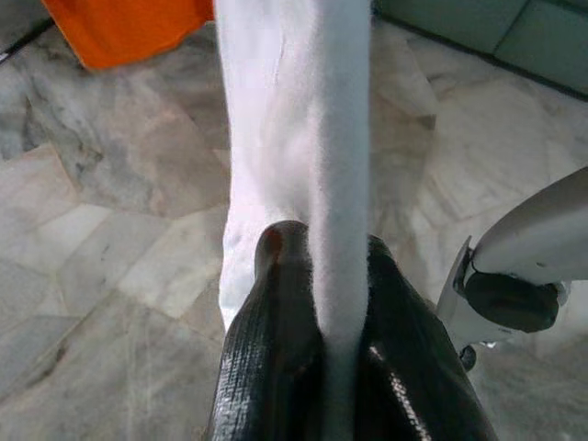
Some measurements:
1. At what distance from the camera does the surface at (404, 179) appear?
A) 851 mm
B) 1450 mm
A
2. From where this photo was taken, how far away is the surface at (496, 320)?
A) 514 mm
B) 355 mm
B
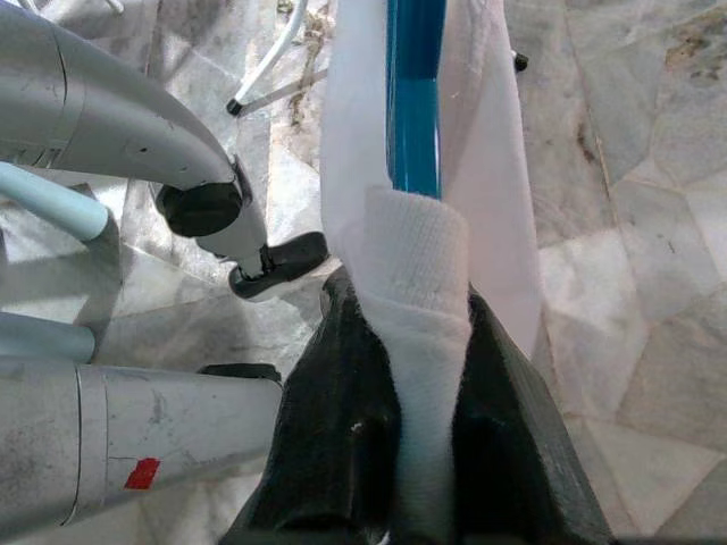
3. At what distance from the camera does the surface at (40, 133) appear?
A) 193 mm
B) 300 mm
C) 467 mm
B
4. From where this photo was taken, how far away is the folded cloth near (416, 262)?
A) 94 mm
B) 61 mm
B
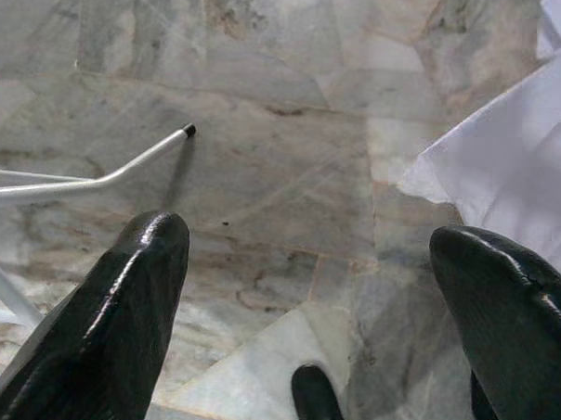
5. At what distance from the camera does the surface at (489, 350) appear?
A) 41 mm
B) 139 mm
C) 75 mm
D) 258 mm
C
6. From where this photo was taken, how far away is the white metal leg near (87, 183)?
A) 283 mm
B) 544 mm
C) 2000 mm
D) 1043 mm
B
